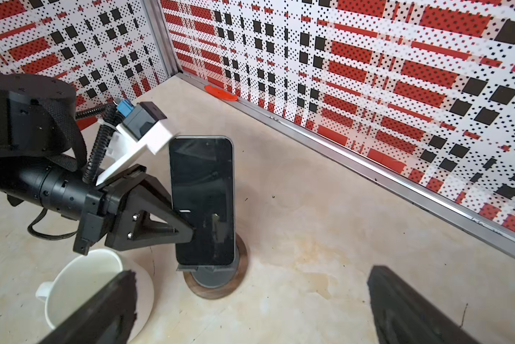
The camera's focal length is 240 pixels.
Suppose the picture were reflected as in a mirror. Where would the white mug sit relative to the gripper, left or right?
right

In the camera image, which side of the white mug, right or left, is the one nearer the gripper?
right

